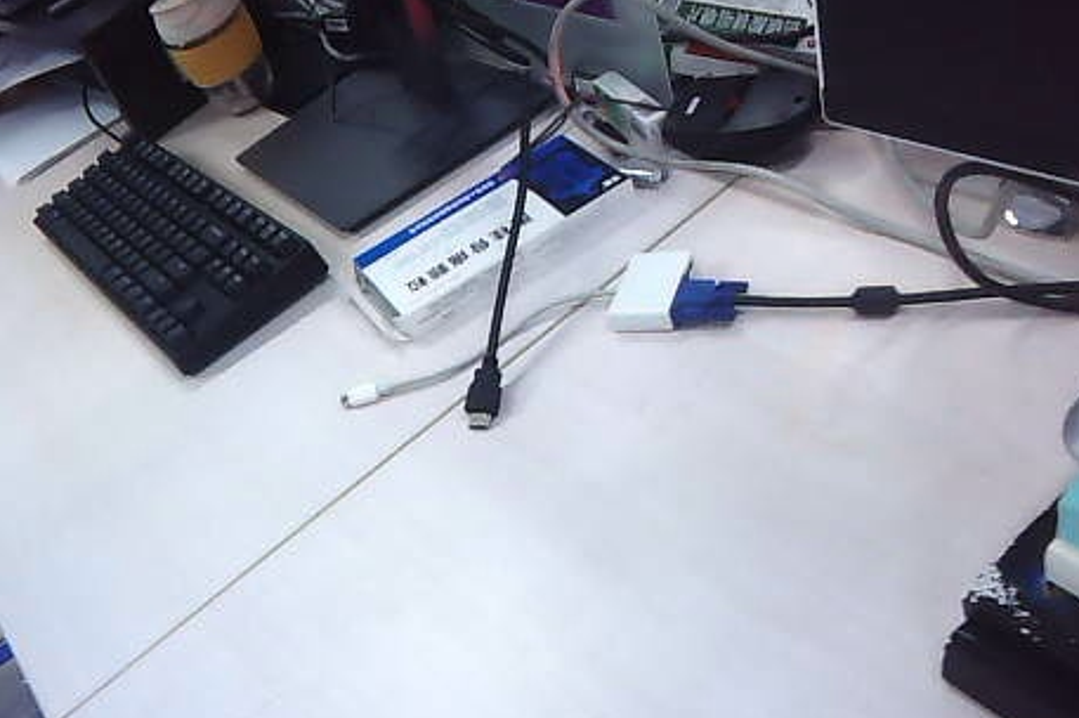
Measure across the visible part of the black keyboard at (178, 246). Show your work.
True size ≈ 13.2 cm
Endpoints: (119, 307), (230, 195)
Size in the image = √((230 - 119)² + (307 - 195)²) = 158 px
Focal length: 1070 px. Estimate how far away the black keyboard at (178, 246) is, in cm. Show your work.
Depth = focal length × true size / size in the image = 1070 × 13.2 / 158 = 89.4 cm
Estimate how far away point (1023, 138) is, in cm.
37.0
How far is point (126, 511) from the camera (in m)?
0.713
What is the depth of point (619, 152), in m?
0.780
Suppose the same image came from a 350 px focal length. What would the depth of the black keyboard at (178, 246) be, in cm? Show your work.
Depth = focal length × true size / size in the image = 350 × 13.2 / 158 = 29.2 cm
